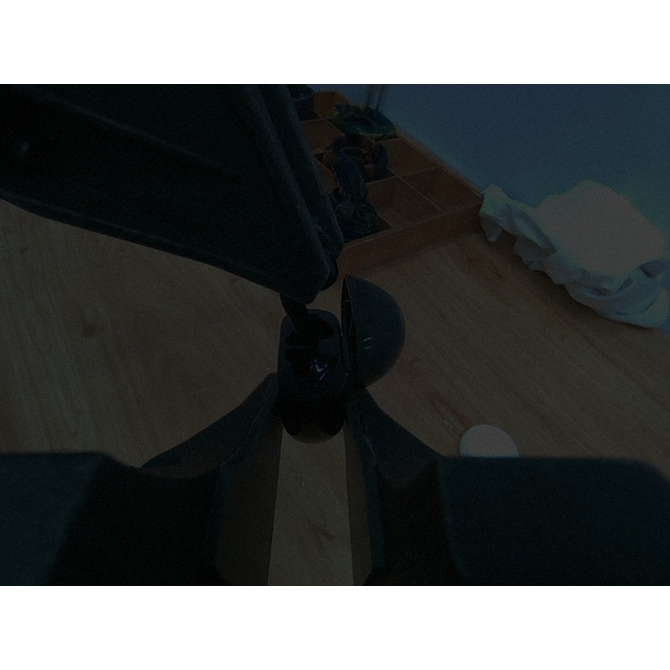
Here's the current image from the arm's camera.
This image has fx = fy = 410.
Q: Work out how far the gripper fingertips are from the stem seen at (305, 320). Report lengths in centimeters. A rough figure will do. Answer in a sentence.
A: From the end effector fingertips to the stem seen at (305, 320) it is 3cm.
